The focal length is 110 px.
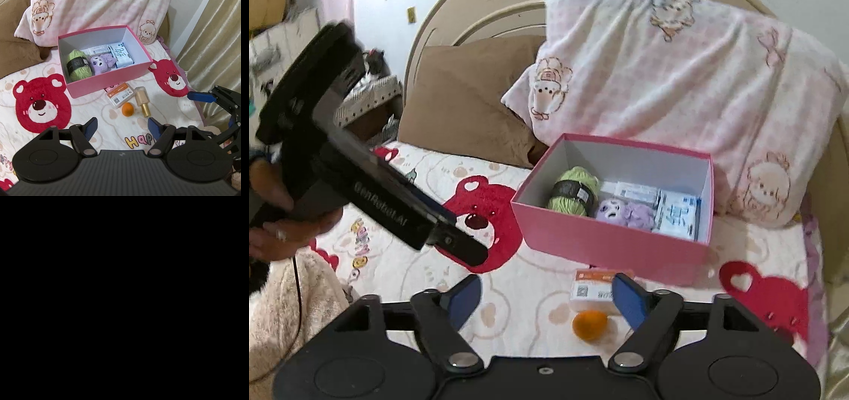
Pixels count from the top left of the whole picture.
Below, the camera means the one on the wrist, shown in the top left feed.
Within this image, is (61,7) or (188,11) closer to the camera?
(61,7)

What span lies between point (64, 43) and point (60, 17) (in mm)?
105

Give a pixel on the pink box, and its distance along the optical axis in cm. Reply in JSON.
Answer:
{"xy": [105, 81], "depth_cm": 34.5}

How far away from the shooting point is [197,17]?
0.623 metres

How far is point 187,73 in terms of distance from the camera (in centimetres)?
78.3

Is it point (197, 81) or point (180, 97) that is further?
point (197, 81)

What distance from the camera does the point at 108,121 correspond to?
0.350 m

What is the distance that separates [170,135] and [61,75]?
40.2cm

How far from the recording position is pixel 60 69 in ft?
1.228

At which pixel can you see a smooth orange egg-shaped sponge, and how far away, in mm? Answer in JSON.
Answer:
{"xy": [127, 109], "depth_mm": 352}

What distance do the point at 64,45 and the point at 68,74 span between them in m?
0.128

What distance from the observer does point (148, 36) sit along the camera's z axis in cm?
48.8

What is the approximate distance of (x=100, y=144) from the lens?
31.1 centimetres

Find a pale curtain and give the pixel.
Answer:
[215,45]

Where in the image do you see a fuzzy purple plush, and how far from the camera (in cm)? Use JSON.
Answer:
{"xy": [101, 64], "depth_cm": 38.5}

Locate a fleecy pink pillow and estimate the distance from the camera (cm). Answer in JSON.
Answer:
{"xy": [90, 16], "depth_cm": 33.7}

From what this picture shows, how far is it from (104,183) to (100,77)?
0.939 ft

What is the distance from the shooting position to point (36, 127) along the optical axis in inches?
10.77

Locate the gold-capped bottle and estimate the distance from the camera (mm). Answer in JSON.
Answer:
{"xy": [142, 101], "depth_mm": 383}

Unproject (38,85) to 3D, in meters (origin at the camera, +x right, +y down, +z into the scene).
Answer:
(-0.304, -0.034, 0.325)

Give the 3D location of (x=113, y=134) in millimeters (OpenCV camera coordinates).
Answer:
(-27, 123, 335)

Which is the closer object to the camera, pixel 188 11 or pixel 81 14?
pixel 81 14

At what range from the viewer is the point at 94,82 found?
12.47 inches
